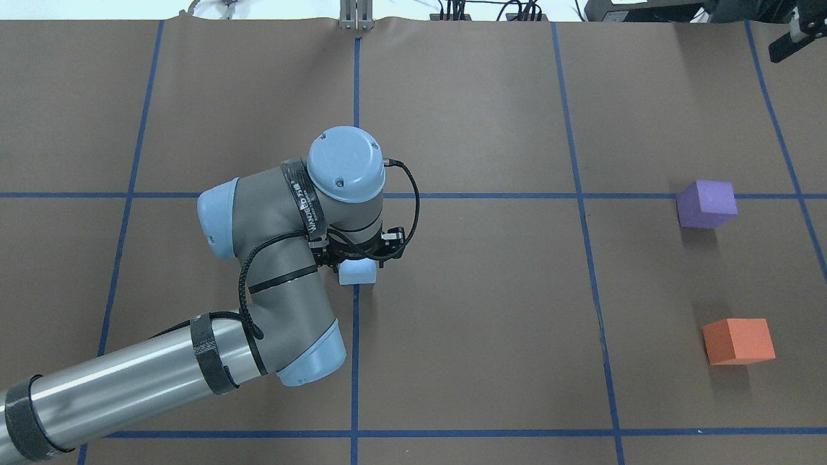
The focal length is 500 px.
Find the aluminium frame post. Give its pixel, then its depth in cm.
(356, 13), 99.2 cm
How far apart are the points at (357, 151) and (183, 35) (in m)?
0.718
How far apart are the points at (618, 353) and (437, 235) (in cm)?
34.5
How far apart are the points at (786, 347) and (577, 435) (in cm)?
38.3
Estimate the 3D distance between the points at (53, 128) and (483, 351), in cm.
87.3
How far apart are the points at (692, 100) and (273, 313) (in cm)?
94.0
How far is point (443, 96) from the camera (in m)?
0.978
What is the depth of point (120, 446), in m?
0.747
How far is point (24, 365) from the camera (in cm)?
78.8
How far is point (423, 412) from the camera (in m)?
0.769
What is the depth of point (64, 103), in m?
0.963
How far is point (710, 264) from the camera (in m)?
0.861
